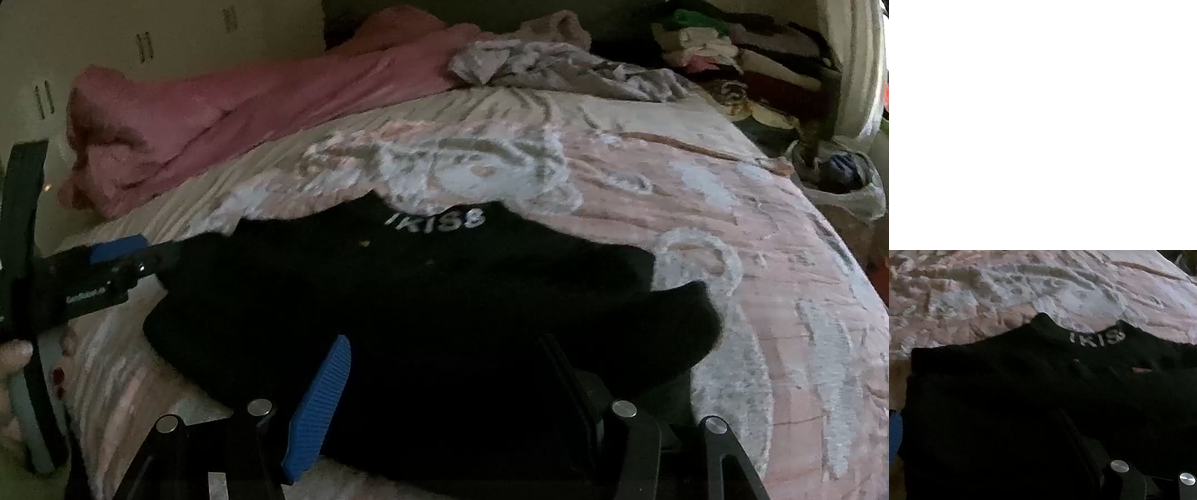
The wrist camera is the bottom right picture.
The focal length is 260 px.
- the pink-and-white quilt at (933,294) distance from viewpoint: 35 cm
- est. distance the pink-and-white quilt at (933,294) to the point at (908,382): 21 cm
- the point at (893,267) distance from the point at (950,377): 33 cm
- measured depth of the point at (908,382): 19 cm
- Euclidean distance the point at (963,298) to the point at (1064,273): 22 cm
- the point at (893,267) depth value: 38 cm
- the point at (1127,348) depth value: 33 cm
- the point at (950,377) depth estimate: 21 cm
